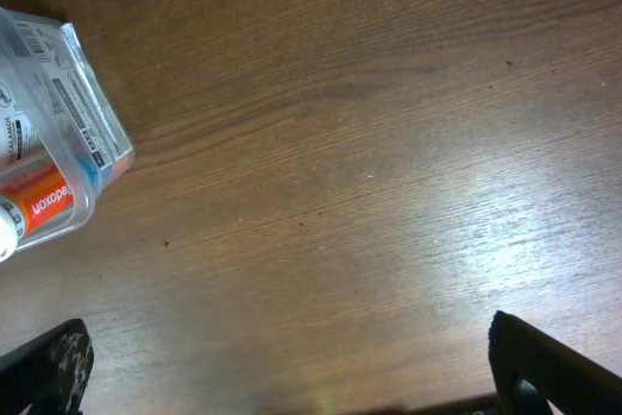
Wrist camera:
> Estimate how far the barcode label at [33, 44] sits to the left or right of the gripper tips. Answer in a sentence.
Laterally, the barcode label at [33, 44] lies away from the gripper tips by 13.7 cm to the left.
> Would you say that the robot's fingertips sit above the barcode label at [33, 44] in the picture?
No.
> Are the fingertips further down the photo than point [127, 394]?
No.
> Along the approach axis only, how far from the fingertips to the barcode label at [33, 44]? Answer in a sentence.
Only counting the approach direction, the barcode label at [33, 44] is forward of the fingertip plane by 16.0 cm.
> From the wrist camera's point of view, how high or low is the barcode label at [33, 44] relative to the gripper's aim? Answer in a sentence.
According to the wrist camera, the barcode label at [33, 44] sits relative to the claw's center line at 6.1 cm up.
